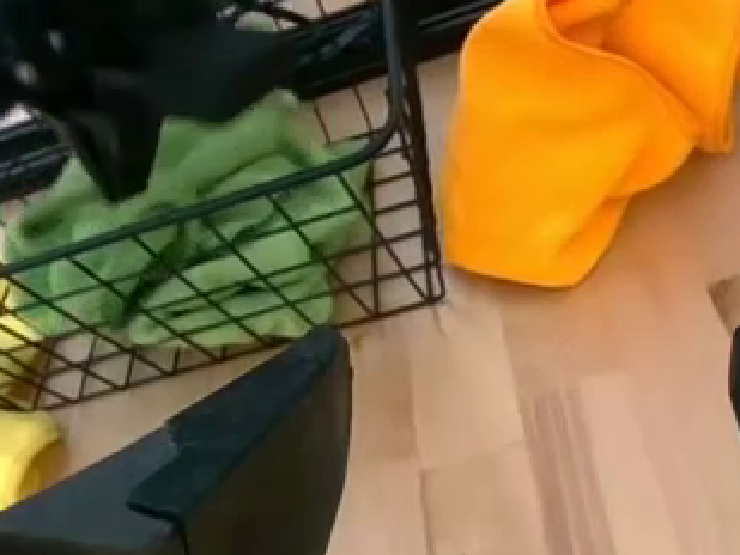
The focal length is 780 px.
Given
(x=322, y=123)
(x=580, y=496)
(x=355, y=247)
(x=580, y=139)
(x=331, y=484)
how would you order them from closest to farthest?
(x=331, y=484) → (x=580, y=496) → (x=580, y=139) → (x=355, y=247) → (x=322, y=123)

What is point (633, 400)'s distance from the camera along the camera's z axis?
0.311m

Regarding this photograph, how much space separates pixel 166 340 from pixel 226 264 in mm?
56

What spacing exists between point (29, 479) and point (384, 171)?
0.791 ft

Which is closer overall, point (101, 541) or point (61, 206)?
point (101, 541)

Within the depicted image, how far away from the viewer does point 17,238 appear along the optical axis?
40.2 cm

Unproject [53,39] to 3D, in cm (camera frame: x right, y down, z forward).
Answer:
(-11.7, -8.9, 30.2)

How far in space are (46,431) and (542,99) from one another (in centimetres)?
29.1

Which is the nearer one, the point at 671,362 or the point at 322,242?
the point at 671,362

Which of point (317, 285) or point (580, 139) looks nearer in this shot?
point (580, 139)

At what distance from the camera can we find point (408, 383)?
361 millimetres

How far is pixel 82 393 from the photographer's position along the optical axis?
44.2cm

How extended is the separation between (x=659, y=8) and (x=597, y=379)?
0.171 metres

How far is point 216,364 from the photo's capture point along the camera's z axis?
0.419m

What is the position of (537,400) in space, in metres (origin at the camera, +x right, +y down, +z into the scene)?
(0.072, 0.053, 0.329)

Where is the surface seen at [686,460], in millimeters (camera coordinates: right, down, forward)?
(121, 70, 286)

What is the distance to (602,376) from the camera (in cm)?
32.3

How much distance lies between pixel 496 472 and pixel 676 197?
0.536 feet

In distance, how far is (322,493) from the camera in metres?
0.094

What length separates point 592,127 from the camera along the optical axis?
1.078ft

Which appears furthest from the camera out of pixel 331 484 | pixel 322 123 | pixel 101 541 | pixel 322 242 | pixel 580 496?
pixel 322 123

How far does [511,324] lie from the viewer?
36.0cm

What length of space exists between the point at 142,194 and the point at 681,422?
26.8 centimetres
